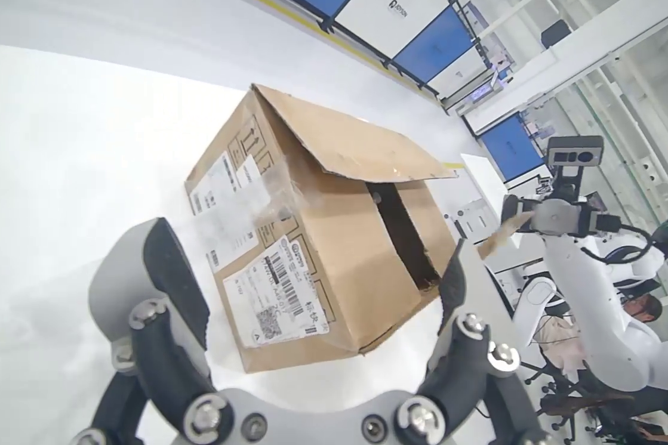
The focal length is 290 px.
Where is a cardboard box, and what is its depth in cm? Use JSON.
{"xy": [328, 241], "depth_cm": 22.7}
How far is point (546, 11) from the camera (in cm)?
424.1
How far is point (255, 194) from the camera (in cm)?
25.6
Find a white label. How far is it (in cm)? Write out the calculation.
Position in the image: (273, 298)
Edge pixels: (257, 258), (287, 340)
Size in pixels = √((287 − 257)² + (340 − 258)²) = 87 px
Real size ≈ 7.9 cm
Distance from the camera = focal length × real size / size in pixels = 290 × 7.9 / 87 = 26.3 cm
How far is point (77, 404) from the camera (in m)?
0.210
